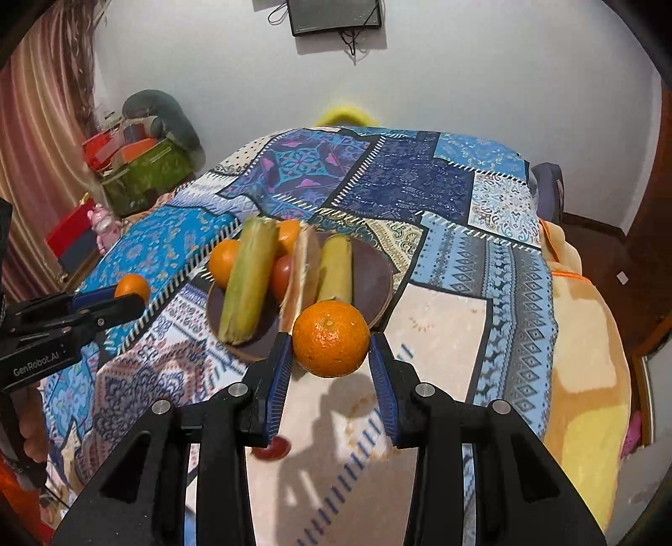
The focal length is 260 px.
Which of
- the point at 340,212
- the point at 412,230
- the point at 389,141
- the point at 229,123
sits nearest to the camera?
the point at 412,230

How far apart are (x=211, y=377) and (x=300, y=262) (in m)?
0.14

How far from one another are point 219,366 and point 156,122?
1.53 m

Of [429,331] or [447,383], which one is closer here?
[447,383]

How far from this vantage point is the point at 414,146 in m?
0.46

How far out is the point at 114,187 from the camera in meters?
1.07

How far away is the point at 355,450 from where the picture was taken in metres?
0.16

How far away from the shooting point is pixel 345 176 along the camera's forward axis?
0.44 metres

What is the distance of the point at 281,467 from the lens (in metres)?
0.15

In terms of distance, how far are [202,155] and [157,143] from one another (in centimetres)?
32.2

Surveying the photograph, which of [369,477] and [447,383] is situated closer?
[369,477]

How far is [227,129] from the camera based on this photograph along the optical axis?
122.4 cm

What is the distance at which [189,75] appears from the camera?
3.174 feet

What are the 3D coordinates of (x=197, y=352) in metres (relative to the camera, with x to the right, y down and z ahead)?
(-0.133, 0.075, 0.232)

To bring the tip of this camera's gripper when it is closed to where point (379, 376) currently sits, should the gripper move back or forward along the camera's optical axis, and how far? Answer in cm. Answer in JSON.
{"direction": "back", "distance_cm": 3.4}

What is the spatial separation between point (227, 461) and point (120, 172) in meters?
1.59

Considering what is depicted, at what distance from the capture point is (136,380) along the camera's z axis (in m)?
0.21

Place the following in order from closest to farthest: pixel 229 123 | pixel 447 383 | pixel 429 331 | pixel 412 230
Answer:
1. pixel 447 383
2. pixel 429 331
3. pixel 412 230
4. pixel 229 123

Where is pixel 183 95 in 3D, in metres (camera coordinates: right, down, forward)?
(-0.849, -1.070, 1.060)

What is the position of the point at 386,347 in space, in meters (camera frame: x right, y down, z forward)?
(0.024, 0.029, 0.105)

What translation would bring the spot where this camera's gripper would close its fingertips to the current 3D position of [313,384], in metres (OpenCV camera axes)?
(-0.014, 0.050, 0.070)

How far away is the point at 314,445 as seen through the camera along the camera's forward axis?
16.5 cm

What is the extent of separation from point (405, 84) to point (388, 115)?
0.604 feet

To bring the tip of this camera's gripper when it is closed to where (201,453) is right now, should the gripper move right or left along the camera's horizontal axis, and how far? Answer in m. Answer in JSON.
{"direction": "left", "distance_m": 0.033}

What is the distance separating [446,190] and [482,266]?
0.16 meters

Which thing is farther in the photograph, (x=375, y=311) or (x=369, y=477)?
(x=375, y=311)

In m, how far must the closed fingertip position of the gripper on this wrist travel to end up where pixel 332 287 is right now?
0.10
